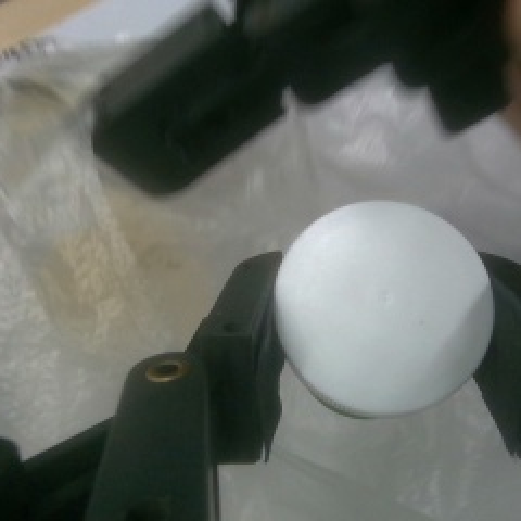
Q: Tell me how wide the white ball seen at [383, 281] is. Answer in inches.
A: About 1.5 inches across.
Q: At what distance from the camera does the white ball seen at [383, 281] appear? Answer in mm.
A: Depth: 84 millimeters.
